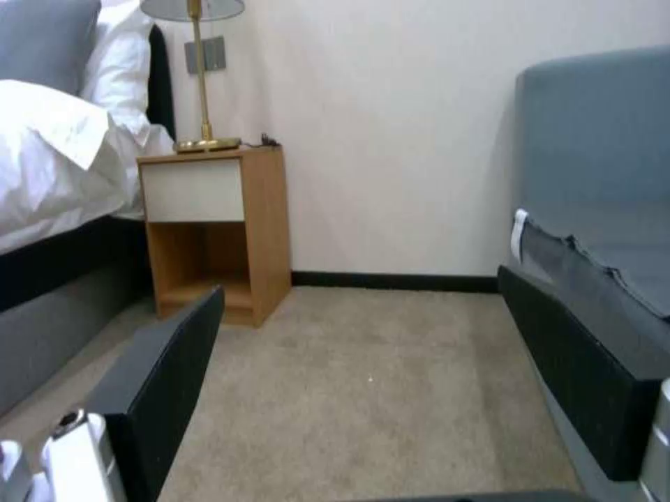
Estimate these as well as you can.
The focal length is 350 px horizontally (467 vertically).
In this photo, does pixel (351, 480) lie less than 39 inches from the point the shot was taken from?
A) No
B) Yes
B) Yes
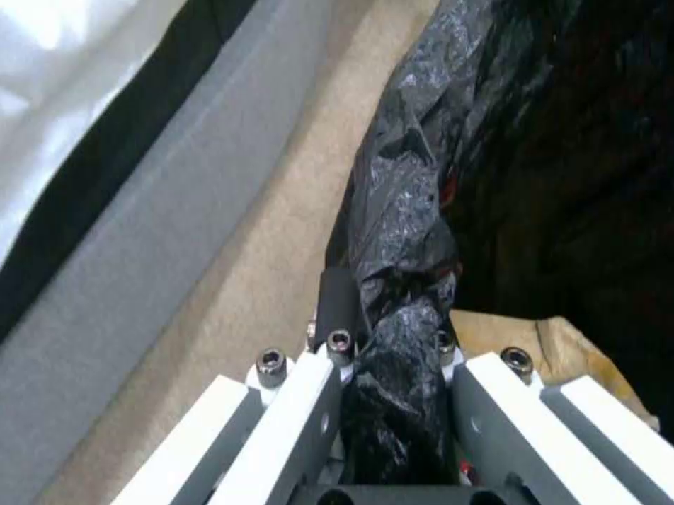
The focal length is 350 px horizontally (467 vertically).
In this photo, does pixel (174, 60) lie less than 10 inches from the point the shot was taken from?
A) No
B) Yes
A) No
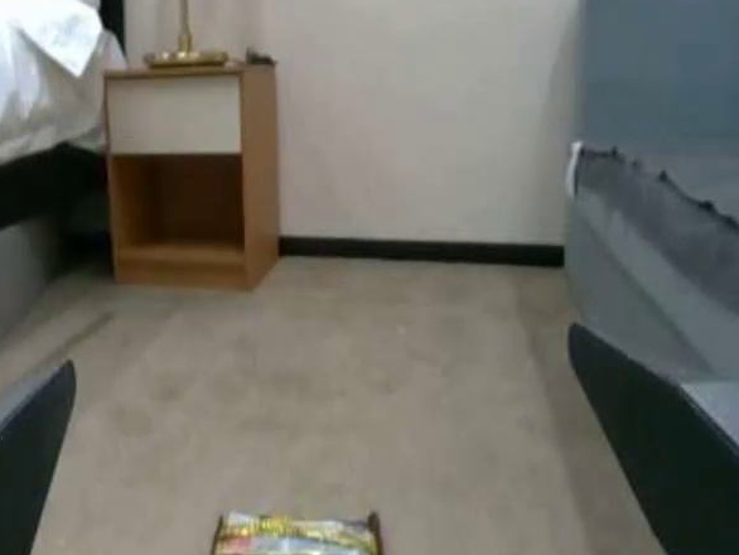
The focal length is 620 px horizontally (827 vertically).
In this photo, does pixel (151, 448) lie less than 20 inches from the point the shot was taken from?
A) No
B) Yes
A) No
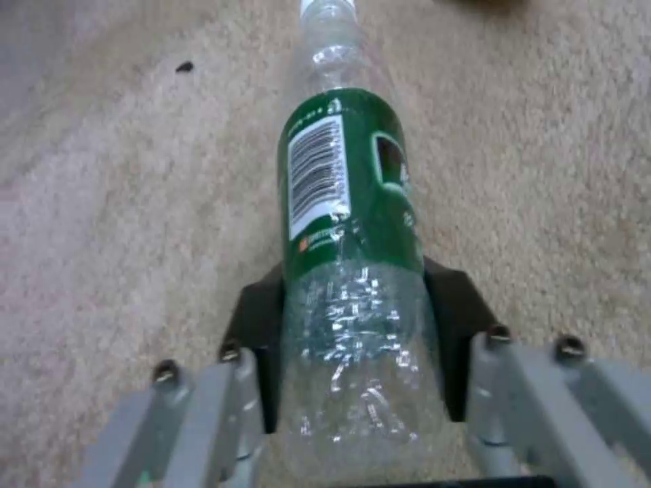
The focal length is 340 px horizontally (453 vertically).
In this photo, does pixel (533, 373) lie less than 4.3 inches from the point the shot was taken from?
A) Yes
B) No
A) Yes
